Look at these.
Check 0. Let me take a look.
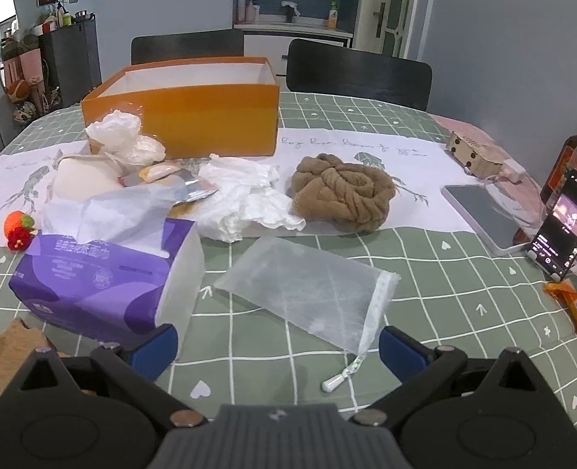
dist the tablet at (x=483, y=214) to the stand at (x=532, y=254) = 3.9 in.
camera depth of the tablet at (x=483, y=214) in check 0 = 16.0 in.
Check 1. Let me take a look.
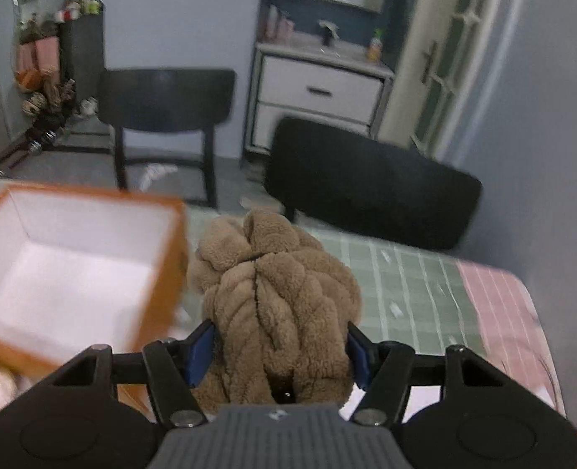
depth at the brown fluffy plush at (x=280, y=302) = 4.9 in.
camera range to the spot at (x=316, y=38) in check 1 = 71.8 in.
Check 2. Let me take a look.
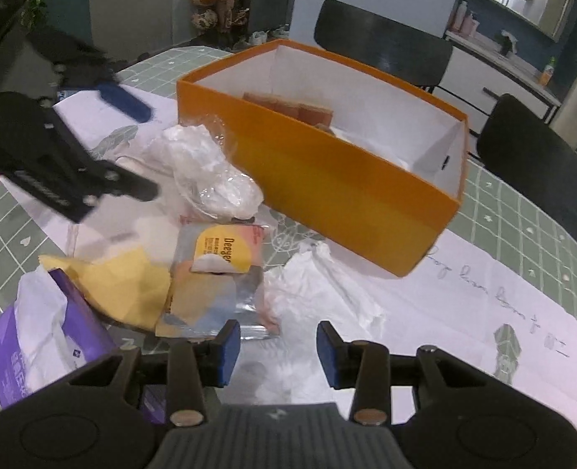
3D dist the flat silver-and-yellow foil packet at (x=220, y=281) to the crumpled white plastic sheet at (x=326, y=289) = 4.0 in.
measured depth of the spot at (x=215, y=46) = 90.5 in.
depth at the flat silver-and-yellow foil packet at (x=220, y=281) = 9.1 in.
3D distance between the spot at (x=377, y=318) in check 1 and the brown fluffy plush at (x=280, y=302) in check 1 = 12.3 in.
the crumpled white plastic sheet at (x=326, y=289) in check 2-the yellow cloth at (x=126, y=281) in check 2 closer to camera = The yellow cloth.
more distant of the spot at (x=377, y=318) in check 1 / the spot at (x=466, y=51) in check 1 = The spot at (x=466, y=51) in check 1.
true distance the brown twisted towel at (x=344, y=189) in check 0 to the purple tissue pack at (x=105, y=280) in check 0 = 9.7 in.
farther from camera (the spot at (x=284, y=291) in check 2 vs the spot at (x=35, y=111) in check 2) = The spot at (x=284, y=291) in check 2.
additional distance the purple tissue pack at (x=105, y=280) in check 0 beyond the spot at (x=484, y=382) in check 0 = 4.9 in.
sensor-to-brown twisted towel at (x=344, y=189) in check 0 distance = 12.9 in.
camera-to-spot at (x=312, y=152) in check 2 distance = 10.4 in.
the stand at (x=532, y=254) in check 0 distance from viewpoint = 13.8 in.
